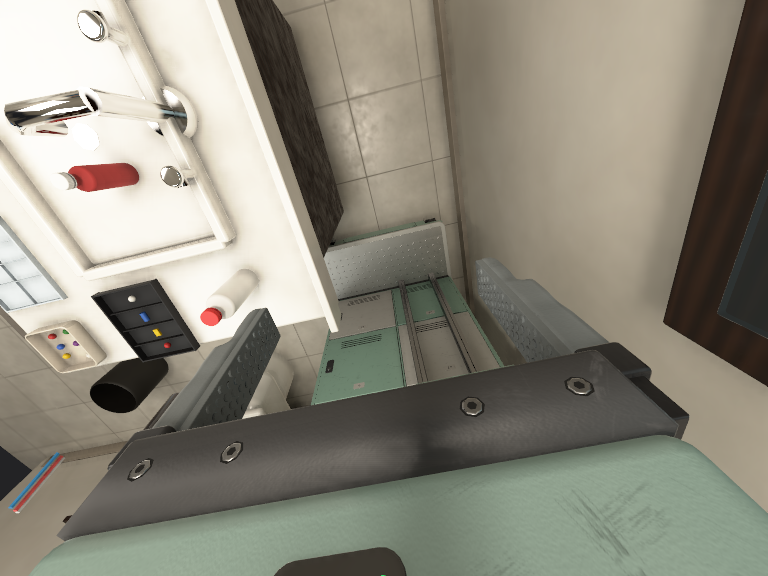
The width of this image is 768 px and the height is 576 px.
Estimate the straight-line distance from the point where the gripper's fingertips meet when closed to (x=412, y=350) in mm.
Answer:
737

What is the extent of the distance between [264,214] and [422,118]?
3.227ft

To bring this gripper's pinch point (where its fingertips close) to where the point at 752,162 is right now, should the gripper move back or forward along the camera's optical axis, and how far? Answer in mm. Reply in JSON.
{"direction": "forward", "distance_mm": 89}

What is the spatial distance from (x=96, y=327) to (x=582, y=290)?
0.977 m

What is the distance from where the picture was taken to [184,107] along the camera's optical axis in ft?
1.306

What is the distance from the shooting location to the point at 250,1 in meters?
0.633

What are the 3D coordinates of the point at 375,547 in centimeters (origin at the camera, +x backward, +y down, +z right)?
(-3.9, 3.6, -0.1)

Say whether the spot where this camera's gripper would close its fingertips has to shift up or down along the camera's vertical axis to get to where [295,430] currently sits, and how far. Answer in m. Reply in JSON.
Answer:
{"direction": "down", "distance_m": 0.024}

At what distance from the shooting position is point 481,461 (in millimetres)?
47

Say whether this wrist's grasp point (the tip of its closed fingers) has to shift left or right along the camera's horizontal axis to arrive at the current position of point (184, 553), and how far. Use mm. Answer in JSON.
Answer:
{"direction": "left", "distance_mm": 25}

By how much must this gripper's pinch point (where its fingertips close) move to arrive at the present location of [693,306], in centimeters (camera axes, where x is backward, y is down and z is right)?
(-16.5, 1.4, 35.1)

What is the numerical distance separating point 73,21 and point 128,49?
82mm

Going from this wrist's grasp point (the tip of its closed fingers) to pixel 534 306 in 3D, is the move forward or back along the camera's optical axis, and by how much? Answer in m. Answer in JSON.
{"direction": "back", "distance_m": 0.053}

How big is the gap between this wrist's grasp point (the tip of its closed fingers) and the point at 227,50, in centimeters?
39.1

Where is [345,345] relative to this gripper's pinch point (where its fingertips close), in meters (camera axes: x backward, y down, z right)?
(-0.860, 0.198, -0.131)

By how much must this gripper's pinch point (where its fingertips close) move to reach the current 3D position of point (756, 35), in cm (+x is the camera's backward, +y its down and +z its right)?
(-7.0, -20.4, 29.7)

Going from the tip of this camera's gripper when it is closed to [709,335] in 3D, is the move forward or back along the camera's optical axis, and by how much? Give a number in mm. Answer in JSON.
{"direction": "forward", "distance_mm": 155}

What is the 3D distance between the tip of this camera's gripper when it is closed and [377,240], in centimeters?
112.0

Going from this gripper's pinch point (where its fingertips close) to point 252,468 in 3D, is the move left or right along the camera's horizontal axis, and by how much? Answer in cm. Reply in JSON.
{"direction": "left", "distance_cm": 2.0}

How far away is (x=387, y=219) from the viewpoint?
1371mm
